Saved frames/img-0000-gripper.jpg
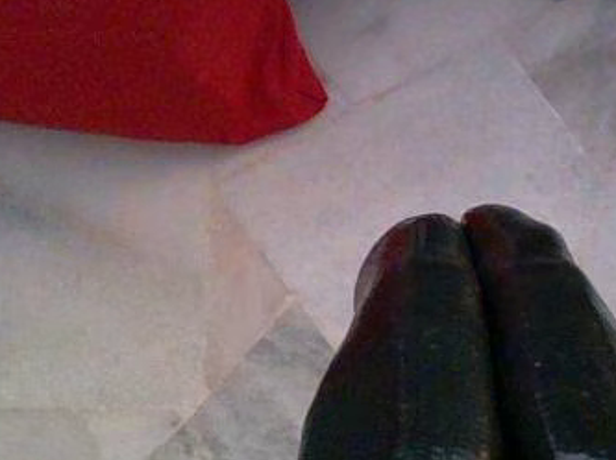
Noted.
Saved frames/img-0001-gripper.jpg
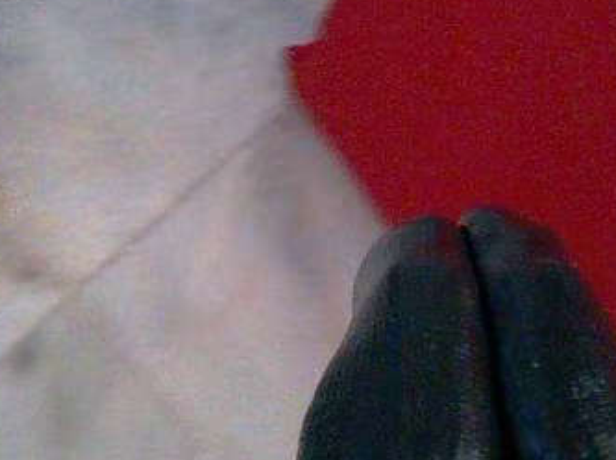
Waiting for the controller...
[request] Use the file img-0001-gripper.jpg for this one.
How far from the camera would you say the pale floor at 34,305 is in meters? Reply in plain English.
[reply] Roughly 0.691 metres.
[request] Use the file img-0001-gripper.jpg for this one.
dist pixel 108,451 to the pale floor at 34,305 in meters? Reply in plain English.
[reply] About 0.142 metres, straight-line.
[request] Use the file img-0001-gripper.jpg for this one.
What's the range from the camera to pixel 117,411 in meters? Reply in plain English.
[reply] I'd estimate 0.675 metres.
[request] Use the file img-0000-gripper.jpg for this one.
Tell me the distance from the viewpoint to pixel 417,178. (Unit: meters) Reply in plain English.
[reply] It's about 0.678 metres away.
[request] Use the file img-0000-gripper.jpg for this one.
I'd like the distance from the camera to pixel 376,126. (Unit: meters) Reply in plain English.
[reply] 0.687 metres or so.
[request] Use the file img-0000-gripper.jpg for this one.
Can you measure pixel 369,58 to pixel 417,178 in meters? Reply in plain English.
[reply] My estimate is 0.124 metres.
